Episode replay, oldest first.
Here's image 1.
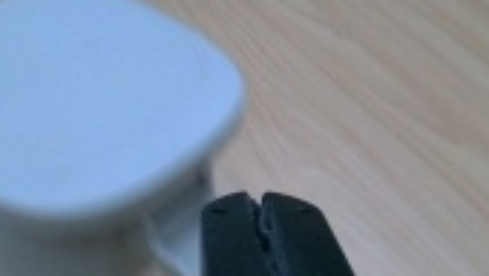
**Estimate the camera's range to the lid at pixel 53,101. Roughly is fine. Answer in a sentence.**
The depth of the lid at pixel 53,101 is 145 millimetres.

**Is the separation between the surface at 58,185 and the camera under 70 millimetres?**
no

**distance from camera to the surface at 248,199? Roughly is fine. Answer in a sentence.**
The camera sees the surface at 248,199 at a depth of 119 millimetres.

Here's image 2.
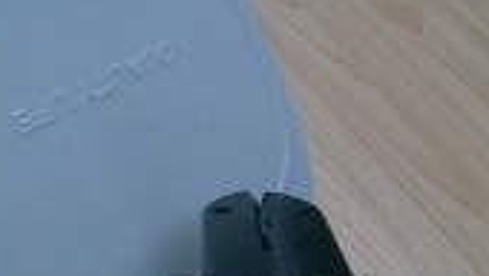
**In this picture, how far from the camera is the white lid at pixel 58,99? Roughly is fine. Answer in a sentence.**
The depth at the white lid at pixel 58,99 is 123 millimetres.

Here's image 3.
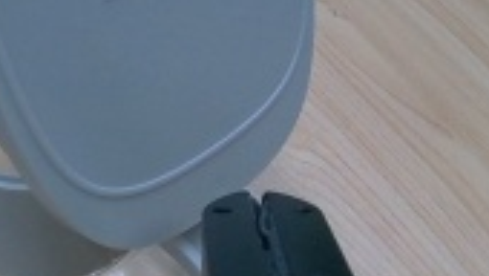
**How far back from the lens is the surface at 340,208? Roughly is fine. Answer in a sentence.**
The surface at 340,208 is at a depth of 262 millimetres.

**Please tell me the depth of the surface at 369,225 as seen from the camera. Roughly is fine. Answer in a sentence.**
The surface at 369,225 appears at a camera distance of 258 millimetres.

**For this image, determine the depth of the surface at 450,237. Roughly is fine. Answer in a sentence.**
Along the camera's viewing axis, the surface at 450,237 is 260 millimetres out.

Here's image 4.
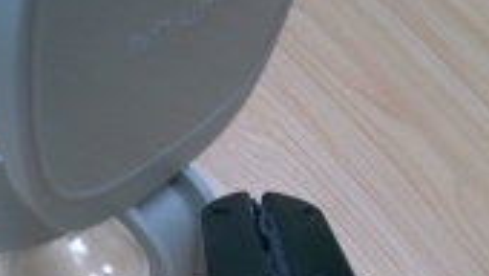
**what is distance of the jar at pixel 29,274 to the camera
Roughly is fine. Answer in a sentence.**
Measured from the camera, the jar at pixel 29,274 is 218 millimetres away.

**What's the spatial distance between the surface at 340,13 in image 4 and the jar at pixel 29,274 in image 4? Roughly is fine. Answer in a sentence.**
The direct distance between the surface at 340,13 in image 4 and the jar at pixel 29,274 in image 4 works out to 244 millimetres.

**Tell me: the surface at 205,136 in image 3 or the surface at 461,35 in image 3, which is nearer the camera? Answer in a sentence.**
Between the surface at 205,136 in image 3 and the surface at 461,35 in image 3, the one closer to the camera is the surface at 205,136 in image 3.

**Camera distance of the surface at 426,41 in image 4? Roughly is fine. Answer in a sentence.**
The depth of the surface at 426,41 in image 4 is 375 millimetres.

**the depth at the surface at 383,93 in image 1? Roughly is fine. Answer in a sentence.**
The distance between the lens and the surface at 383,93 in image 1 is 337 millimetres.

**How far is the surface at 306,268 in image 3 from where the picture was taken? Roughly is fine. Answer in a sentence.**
The camera is separated from the surface at 306,268 in image 3 by 86 millimetres.

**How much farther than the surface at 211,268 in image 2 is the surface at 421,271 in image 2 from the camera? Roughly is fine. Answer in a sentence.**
Measured from the camera, the surface at 421,271 in image 2 sits behind the surface at 211,268 in image 2 by 171 millimetres.

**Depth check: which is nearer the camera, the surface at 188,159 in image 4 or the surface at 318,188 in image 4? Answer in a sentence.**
The surface at 188,159 in image 4 and the surface at 318,188 in image 4 differ in depth, and the closer of them is the surface at 188,159 in image 4.

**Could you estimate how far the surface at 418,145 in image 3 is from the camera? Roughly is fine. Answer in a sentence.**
Along the camera's viewing axis, the surface at 418,145 in image 3 is 297 millimetres out.

